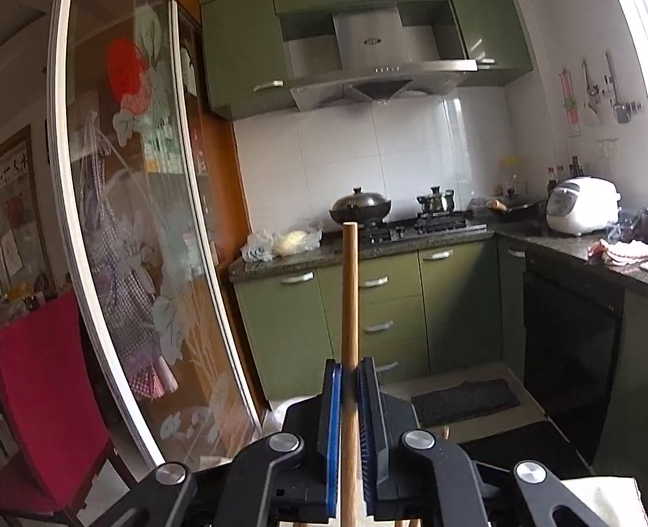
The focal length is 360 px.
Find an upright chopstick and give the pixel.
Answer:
[348, 308]

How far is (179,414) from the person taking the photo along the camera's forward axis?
99.2cm

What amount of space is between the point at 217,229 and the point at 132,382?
3.531ft

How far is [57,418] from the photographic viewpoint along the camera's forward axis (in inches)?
31.11

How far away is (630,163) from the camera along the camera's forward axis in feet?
3.532

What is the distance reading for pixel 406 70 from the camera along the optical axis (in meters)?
1.510

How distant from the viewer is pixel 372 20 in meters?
1.606

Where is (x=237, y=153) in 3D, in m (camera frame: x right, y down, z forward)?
(-0.530, -0.676, 2.095)

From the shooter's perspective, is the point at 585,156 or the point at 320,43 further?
the point at 320,43

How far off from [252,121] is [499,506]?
2245 millimetres

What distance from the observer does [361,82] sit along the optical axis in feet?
5.285

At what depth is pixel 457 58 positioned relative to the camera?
1646mm

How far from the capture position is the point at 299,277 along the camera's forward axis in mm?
1650

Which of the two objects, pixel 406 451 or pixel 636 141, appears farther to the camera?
pixel 636 141

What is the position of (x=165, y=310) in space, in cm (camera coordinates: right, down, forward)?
(-51.0, 14.5, 107.5)

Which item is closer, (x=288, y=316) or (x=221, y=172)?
(x=288, y=316)

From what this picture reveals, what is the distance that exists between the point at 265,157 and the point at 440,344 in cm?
144.4

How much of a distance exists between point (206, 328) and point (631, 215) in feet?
5.729
